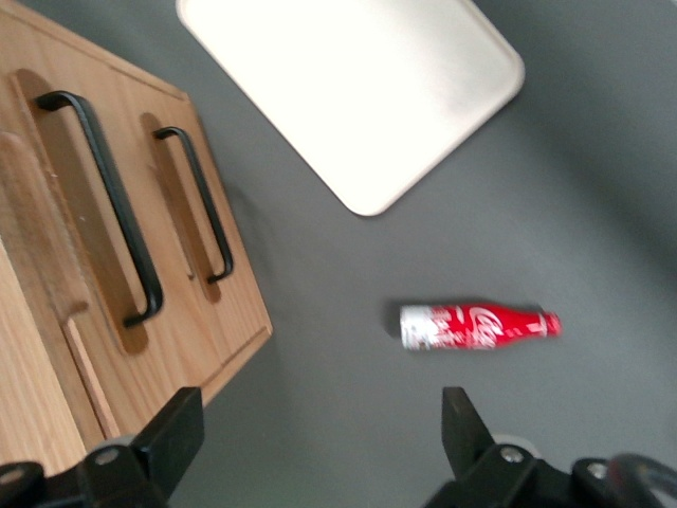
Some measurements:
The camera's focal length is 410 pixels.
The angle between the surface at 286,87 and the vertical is 89 degrees.
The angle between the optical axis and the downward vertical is 12 degrees.
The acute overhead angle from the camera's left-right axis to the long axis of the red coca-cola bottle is 4 degrees.
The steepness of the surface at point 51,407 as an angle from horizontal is 1 degree.
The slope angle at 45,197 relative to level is 83 degrees.
